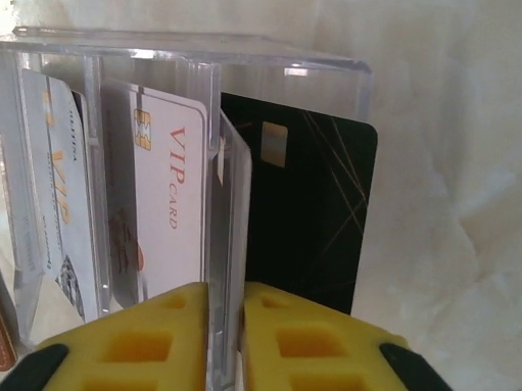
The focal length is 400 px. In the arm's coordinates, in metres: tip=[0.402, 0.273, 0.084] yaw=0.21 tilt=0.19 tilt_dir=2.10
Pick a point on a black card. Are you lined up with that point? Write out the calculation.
Black card: pixel (310, 208)
Where the gripper would land: (227, 279)
Offset right in the image ≈ 0.019 m
Offset up in the image ≈ 0.019 m
Image right, in the arm's axes = (cos(yaw), sin(yaw)) = (cos(0.21), sin(0.21)) = (0.978, 0.208)
Image up, in the arm's axes = (-sin(yaw), cos(yaw)) = (-0.208, 0.978)
Move = offset right × image right + offset up × image up = 0.019 × (0.978, 0.208) + 0.019 × (-0.208, 0.978) = (0.015, 0.023) m
New position = tip + move = (0.402, 0.273) + (0.015, 0.023) = (0.417, 0.296) m
Distance to move = √(0.015² + 0.023²) = 0.027 m
Lined up (within 0.02 m)? 0.027 ≥ 0.02, so no
